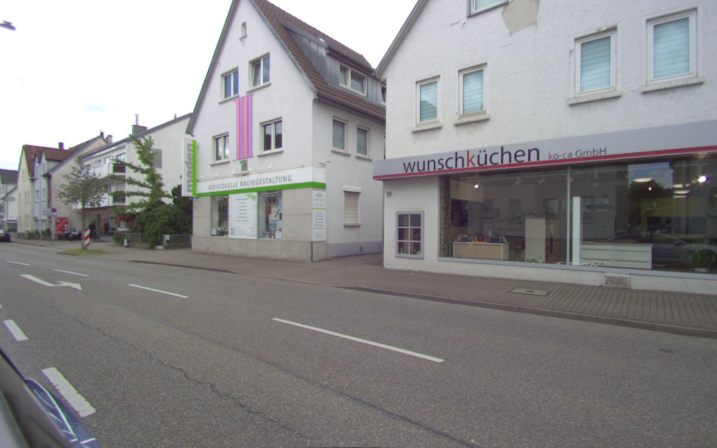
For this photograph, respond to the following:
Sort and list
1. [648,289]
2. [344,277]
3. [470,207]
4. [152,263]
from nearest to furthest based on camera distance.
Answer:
[648,289] < [344,277] < [470,207] < [152,263]

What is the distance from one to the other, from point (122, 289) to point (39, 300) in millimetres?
1677

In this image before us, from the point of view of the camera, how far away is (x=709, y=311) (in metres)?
6.41

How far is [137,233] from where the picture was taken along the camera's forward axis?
29235 mm

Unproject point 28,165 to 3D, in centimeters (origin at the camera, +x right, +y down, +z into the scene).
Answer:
(-4210, -715, 4835)

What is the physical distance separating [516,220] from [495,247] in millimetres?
3295

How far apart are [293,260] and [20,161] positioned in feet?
186

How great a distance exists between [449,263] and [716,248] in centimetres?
819

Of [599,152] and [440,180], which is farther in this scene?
[440,180]

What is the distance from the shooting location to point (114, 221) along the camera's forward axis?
45722 mm

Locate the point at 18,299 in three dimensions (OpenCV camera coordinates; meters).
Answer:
(-6.96, 1.56, 7.74)

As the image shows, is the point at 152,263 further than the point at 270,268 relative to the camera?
Yes

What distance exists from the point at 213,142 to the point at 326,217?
28.7ft

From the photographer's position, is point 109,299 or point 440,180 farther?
point 440,180

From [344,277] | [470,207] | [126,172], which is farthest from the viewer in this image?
[126,172]

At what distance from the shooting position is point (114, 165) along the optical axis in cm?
3428

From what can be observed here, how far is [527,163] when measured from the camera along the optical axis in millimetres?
9407

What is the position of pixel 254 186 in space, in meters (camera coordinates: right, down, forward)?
(-4.63, -1.67, 17.44)

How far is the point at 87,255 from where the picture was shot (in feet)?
69.4

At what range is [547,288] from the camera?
8.54 metres

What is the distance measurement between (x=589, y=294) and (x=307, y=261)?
9885mm

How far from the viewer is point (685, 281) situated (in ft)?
25.8

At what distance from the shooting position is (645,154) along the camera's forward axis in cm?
789
